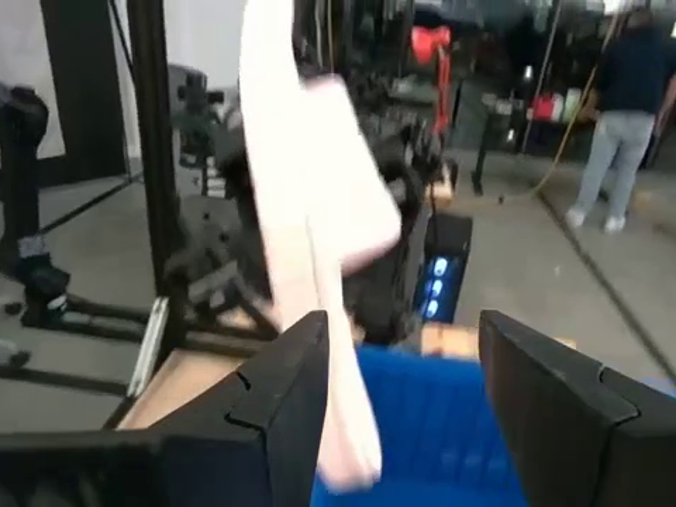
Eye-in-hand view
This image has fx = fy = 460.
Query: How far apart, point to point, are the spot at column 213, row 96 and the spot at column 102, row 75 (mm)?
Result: 2021 mm
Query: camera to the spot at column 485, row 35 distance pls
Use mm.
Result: 4496 mm
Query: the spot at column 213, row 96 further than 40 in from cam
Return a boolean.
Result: True
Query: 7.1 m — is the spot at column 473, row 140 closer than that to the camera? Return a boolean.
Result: True
